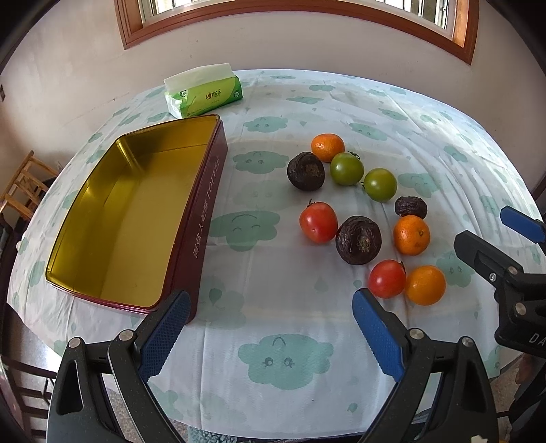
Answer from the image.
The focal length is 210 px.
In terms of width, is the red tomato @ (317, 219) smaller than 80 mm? Yes.
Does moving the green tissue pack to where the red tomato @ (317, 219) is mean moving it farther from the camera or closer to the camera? closer
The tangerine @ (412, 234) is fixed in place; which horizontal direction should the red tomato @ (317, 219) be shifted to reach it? right
